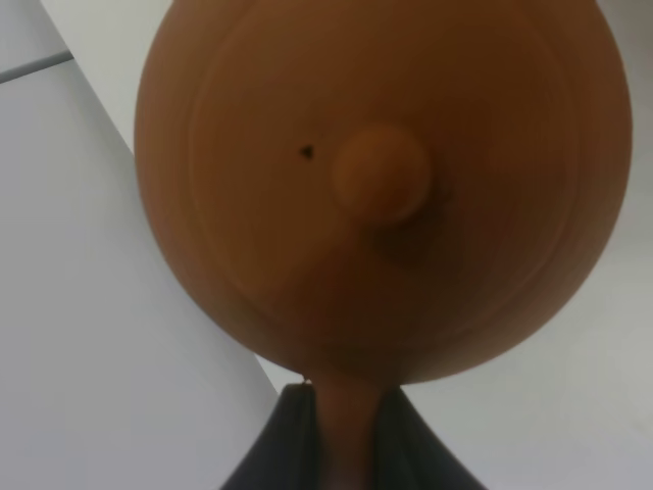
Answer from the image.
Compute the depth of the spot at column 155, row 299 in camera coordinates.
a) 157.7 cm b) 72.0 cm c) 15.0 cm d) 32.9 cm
d)
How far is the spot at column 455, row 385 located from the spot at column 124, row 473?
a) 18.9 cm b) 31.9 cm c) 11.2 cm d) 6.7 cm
a)
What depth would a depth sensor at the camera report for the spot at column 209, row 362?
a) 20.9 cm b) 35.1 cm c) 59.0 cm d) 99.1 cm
b)
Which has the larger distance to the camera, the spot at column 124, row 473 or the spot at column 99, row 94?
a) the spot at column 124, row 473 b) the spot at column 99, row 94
a)
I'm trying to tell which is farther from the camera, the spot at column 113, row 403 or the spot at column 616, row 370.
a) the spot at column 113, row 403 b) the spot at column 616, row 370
a)
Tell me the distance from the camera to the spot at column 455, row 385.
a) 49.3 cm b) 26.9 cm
b)
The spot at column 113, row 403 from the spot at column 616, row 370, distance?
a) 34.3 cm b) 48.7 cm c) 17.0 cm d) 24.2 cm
d)
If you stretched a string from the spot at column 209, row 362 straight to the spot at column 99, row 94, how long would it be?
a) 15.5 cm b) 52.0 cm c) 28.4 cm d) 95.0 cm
a)
